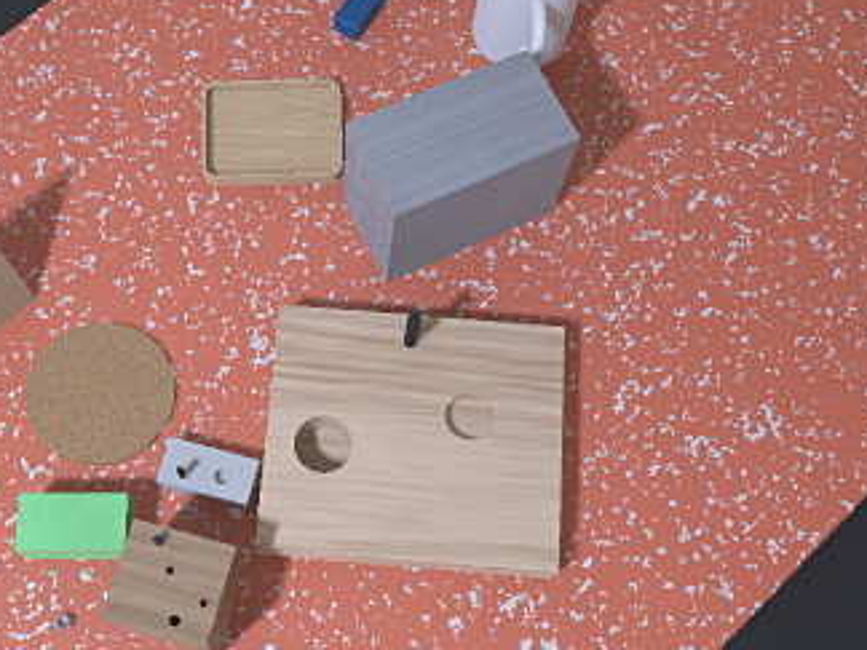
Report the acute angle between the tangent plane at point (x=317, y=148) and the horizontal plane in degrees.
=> 0
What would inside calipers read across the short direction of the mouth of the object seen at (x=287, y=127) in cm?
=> 7.4
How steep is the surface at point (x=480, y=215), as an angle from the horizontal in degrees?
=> 90
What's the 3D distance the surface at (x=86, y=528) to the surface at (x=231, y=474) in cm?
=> 9.8
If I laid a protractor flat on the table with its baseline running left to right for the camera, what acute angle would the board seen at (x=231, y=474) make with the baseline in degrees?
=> 14
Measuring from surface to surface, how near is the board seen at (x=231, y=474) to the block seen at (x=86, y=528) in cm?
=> 1.9
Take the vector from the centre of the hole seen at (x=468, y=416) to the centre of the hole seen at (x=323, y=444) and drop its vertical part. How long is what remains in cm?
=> 9.7
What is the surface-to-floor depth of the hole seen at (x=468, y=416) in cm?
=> 0.8
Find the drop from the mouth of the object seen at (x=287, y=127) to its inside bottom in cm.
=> 0.8
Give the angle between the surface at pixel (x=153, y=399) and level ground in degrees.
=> 0
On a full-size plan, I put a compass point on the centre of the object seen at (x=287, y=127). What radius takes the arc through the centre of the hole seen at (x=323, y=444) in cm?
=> 24.5
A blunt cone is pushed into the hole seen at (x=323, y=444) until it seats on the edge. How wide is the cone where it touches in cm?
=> 3.8
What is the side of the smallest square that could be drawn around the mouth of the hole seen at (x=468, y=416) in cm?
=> 3.1
